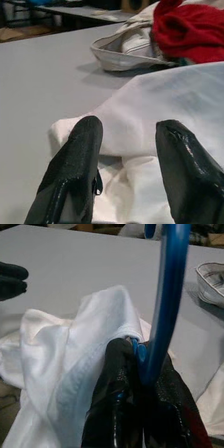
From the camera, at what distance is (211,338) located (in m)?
0.30

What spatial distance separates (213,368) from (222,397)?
0.05 meters

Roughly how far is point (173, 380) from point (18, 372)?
0.23m

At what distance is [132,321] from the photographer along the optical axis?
11.3 centimetres

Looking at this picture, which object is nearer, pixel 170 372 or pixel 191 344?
pixel 170 372

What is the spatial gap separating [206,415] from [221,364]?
91 millimetres

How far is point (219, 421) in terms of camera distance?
0.631ft

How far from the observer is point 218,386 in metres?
0.24

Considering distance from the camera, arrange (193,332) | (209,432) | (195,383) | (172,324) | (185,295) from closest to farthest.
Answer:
1. (172,324)
2. (209,432)
3. (195,383)
4. (193,332)
5. (185,295)

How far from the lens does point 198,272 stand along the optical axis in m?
0.36

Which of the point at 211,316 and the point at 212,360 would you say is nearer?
the point at 212,360

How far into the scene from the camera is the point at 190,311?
1.162ft

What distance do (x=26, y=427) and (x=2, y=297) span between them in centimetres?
13.0

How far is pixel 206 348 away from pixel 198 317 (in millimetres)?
80

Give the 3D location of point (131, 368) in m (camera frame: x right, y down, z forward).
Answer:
(0.007, 0.012, 0.067)

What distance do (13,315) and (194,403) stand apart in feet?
1.06

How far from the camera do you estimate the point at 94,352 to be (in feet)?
0.39

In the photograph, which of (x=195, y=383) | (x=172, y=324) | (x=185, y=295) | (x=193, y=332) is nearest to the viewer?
(x=172, y=324)

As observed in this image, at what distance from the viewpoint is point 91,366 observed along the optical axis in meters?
0.11

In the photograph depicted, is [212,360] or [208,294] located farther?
[208,294]

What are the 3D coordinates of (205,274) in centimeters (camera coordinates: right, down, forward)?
(19.5, -12.8, 37.7)

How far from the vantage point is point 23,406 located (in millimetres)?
202

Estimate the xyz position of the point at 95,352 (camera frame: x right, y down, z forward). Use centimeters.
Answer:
(-1.0, 1.0, 11.6)
